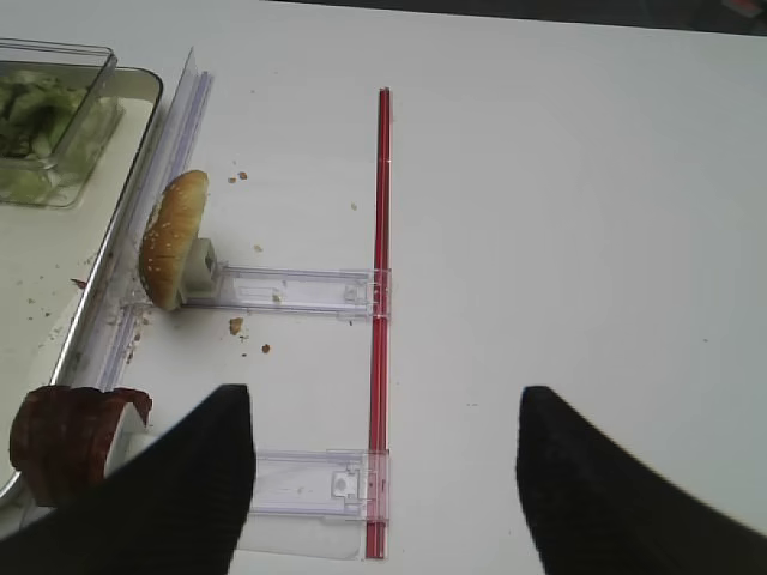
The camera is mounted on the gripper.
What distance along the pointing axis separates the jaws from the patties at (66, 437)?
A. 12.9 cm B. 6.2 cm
A
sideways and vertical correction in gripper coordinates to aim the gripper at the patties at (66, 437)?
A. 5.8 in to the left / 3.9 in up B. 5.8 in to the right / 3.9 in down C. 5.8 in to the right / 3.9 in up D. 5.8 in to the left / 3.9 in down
D
